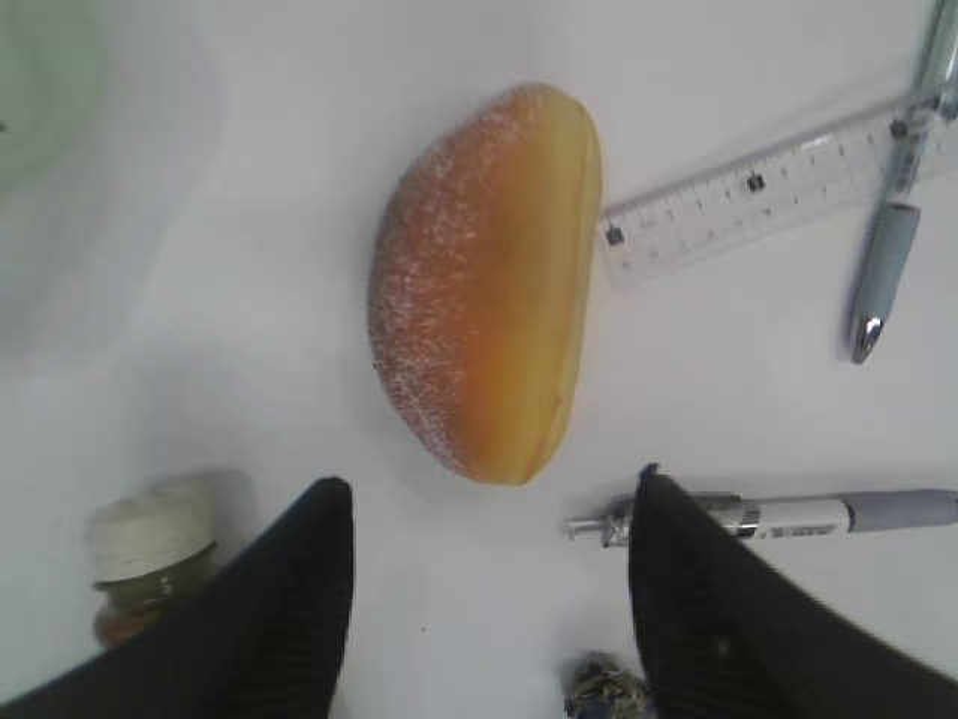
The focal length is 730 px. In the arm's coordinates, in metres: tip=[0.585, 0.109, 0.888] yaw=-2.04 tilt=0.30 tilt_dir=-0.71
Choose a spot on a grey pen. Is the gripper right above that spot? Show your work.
Grey pen: at (895, 217)
Going straight down, the gripper lands at: (469, 436)
Gap right in the picture ≈ 0.145 m
Gap up in the picture ≈ 0.063 m
Picture right, in the arm's axes = (cos(yaw), sin(yaw)) = (cos(-2.04), sin(-2.04)) = (-0.452, -0.892)
Picture up, in the arm's axes = (-sin(yaw), cos(yaw)) = (0.892, -0.452)
Move = gap right × picture right + gap up × picture up = 0.145 × (-0.452, -0.892) + 0.063 × (0.892, -0.452) = (-0.009, -0.158) m
Target = tip + move = (0.585, 0.109) + (-0.009, -0.158) = (0.576, -0.049) m
Length of the move = √((-0.009)² + (-0.158)²) = 0.158 m
Lined up (within 0.02 m)? 0.158 ≥ 0.02, so no
